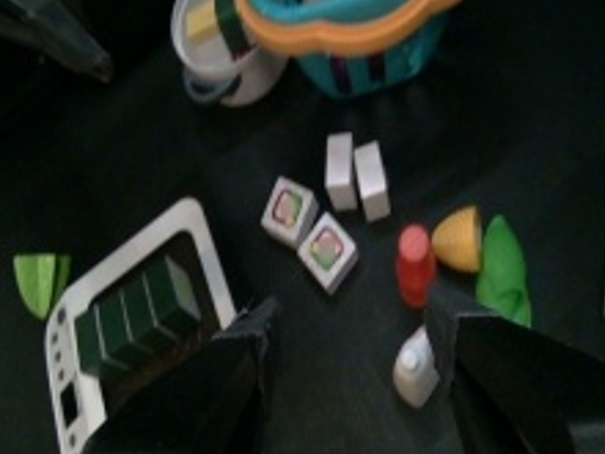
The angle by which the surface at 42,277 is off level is 11 deg.
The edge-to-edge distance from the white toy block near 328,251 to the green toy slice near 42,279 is 25cm.
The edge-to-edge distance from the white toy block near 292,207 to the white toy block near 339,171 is 1cm.
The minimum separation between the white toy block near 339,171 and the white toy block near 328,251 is 1cm.
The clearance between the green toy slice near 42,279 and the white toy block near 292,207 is 21cm.
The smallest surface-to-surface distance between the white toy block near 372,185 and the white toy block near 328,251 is 2cm.
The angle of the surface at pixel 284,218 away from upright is 87 deg.
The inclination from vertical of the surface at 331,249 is 89 deg.
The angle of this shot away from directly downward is 31 deg.
